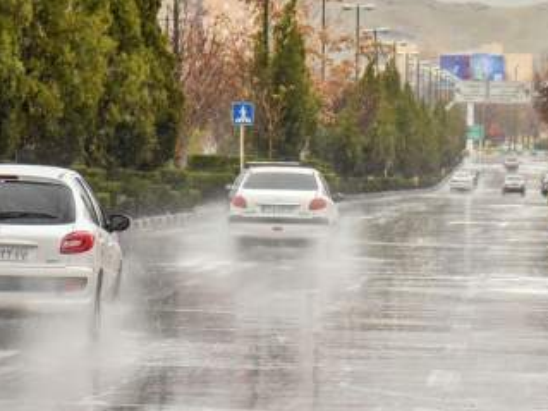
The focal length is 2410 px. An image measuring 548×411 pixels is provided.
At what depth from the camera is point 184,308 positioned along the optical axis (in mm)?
27285

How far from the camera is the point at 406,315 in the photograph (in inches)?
1054

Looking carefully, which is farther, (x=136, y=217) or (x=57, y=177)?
(x=136, y=217)

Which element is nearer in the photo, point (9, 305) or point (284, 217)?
point (9, 305)

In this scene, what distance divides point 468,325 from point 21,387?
28.3 ft

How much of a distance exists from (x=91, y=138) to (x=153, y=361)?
145ft

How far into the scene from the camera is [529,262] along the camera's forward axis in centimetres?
4256

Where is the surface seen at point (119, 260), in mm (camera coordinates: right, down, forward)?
(-1603, 570, 25037)

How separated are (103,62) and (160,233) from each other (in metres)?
6.30

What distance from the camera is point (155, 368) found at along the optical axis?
1913cm

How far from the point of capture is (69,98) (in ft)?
182

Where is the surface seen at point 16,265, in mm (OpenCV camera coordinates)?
(-2333, 544, 21879)

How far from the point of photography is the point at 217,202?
251 ft

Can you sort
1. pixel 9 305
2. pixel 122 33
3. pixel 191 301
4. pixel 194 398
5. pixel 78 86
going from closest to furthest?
pixel 194 398 < pixel 9 305 < pixel 191 301 < pixel 78 86 < pixel 122 33

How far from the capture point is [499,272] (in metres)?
37.9

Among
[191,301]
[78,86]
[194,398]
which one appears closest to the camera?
[194,398]

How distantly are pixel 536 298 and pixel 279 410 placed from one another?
15.1 m

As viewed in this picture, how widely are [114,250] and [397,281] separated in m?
10.7

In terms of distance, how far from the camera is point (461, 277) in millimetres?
35816

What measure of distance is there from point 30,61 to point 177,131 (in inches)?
732

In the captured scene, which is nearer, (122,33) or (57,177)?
(57,177)

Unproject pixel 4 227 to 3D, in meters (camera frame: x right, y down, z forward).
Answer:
(-2.45, 0.20, 21.98)

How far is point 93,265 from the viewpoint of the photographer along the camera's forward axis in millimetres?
22396
